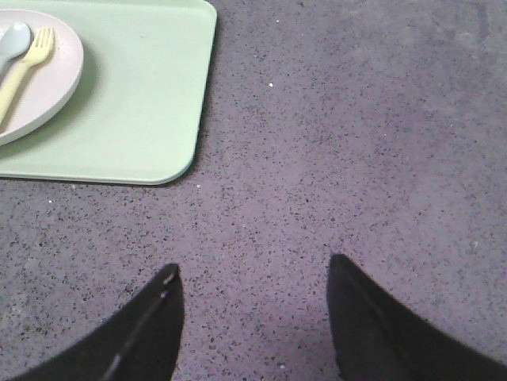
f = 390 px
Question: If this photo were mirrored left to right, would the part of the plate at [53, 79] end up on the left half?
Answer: no

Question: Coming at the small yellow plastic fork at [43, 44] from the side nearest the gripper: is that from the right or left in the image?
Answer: right

